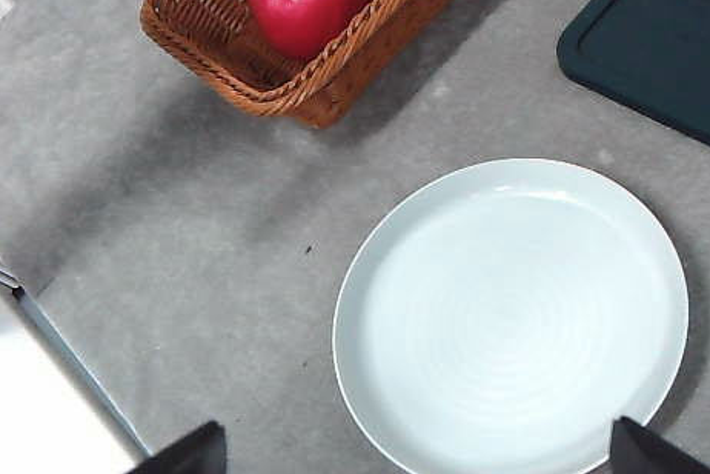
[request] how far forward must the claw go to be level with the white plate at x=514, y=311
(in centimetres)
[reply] 23.4 centimetres.
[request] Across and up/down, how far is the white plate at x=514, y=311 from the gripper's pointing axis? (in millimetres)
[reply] Right 51 millimetres, down 80 millimetres.
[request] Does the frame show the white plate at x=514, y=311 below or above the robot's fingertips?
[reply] Above.
